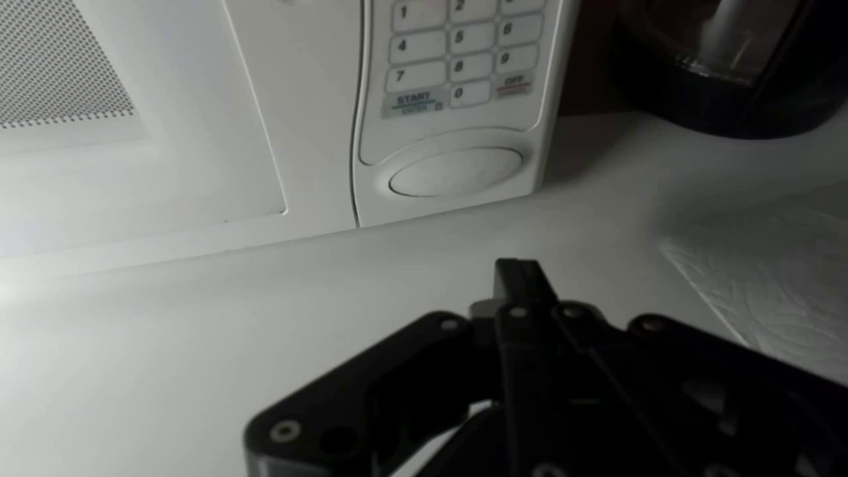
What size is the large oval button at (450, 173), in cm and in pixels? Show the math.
Actual span ≈ 6.3 cm
Endpoints: (390, 182), (520, 164)
Span in the image = sqrt((520 - 390)^2 + (182 - 164)^2) = 131 px
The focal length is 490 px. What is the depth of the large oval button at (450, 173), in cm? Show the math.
Depth = focal length * actual span / span in the image = 490 * 6.3 / 131 = 23.6 cm
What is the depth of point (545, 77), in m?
0.201
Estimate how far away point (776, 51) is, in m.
0.251
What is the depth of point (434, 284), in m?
0.247
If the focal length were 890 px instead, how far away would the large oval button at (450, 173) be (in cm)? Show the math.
Depth = focal length * actual span / span in the image = 890 * 6.3 / 131 = 42.8 cm
